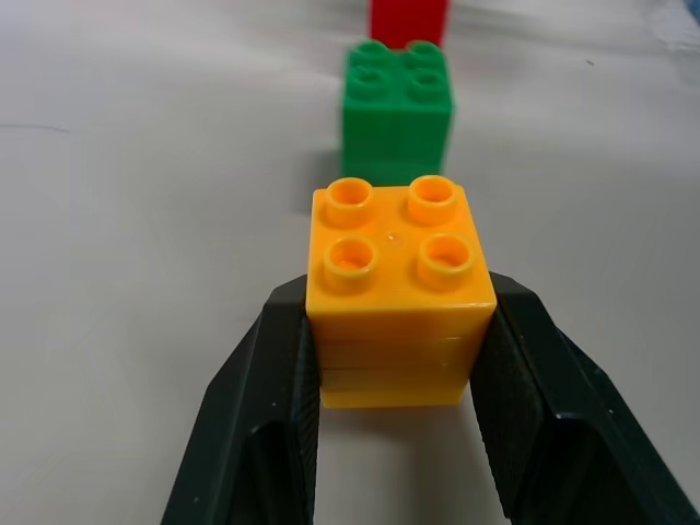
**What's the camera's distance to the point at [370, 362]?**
3.3 in

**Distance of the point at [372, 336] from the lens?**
3.1 in

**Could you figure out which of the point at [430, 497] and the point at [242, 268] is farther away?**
The point at [242, 268]

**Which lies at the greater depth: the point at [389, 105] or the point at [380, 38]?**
The point at [380, 38]

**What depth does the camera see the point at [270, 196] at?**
5.6 in

